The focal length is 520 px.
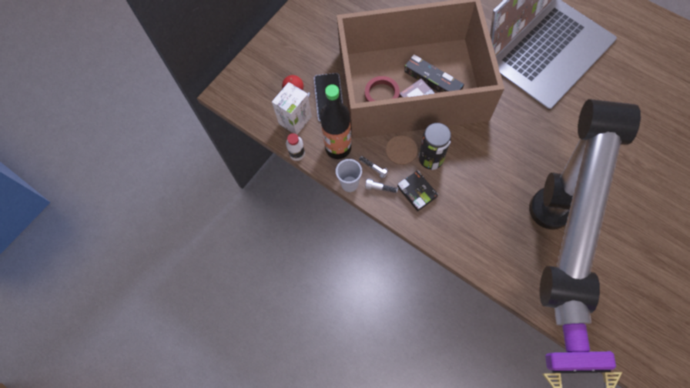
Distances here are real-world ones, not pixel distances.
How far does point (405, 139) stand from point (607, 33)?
711mm

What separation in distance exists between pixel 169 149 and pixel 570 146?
1.705 metres

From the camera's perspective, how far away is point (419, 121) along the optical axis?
4.787 feet

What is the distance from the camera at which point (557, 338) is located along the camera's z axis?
129.1 centimetres

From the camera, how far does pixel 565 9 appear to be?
162.7 cm

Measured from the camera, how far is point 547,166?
1.455 m

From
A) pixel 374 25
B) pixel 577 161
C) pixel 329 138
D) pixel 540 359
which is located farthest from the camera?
pixel 540 359

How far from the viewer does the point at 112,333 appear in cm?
210.5

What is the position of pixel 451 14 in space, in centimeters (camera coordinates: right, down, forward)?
(30.4, -51.2, 149.4)

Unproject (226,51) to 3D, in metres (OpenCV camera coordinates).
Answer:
(-0.369, -0.441, 1.628)

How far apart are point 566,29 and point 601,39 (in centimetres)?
10.5

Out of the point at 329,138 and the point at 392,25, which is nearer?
the point at 329,138

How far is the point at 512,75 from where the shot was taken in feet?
5.084

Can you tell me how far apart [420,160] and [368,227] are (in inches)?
32.04

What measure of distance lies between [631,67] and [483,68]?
0.476 metres

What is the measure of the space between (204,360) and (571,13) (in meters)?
1.793

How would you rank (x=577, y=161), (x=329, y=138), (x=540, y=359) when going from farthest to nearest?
(x=540, y=359)
(x=329, y=138)
(x=577, y=161)

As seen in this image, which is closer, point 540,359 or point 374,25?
point 374,25

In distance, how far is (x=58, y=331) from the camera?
2.116m

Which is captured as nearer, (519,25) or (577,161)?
(577,161)

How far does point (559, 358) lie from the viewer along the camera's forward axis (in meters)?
1.023

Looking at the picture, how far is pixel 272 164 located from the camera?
2347mm

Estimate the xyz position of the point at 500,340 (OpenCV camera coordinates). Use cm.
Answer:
(60.4, 57.1, 204.2)
